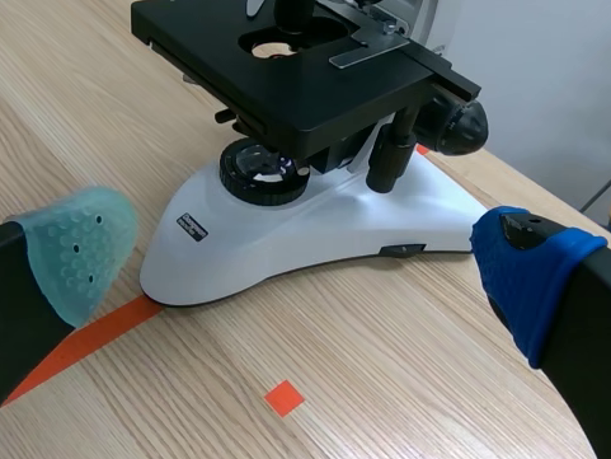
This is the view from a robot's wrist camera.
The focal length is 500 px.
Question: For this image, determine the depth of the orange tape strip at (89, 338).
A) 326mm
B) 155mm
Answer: A

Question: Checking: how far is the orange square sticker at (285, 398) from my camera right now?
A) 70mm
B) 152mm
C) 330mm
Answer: C

